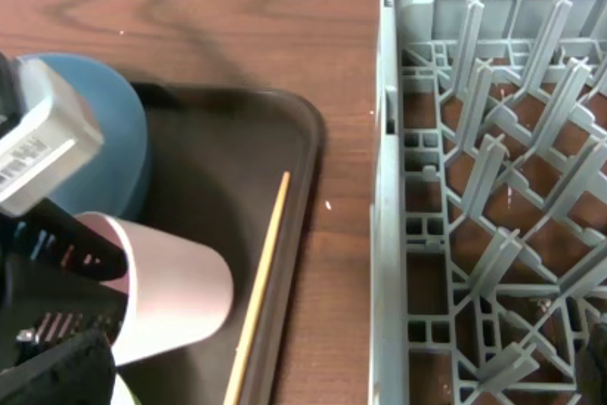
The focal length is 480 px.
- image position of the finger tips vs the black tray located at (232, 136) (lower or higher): lower
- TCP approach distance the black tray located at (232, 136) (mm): 283
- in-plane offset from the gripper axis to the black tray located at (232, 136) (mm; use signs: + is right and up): (-83, -42)
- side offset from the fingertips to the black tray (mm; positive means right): -83
